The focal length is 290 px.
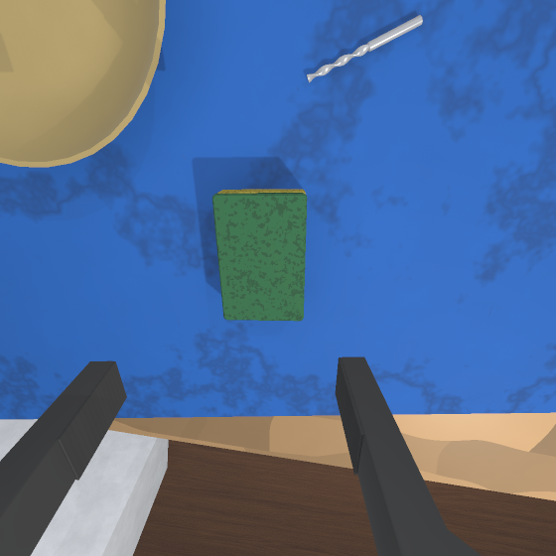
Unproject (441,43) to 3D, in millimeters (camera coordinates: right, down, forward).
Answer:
(94, -135, 168)

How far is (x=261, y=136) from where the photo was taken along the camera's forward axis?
7.54 inches

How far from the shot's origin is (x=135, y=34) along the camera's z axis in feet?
0.533

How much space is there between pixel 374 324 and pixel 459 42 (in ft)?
0.628

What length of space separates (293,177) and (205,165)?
0.061 meters

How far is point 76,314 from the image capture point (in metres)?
0.253

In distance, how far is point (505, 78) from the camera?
174mm

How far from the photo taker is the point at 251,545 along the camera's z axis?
1555mm

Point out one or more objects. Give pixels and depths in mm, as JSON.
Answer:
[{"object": "sponge", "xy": [261, 253], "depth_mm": 196}]

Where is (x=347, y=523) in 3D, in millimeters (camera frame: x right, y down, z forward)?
(340, 1212, 1441)

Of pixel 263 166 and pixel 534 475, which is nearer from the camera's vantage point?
pixel 263 166

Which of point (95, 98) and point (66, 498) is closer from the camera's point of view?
point (95, 98)

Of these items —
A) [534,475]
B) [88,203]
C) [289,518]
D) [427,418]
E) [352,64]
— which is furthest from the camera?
[289,518]

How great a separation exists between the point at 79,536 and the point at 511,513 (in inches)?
69.39

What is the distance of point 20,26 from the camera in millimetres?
170

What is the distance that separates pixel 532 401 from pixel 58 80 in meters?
0.449

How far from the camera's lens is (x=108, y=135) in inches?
6.44

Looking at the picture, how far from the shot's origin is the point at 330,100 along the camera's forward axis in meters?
0.182
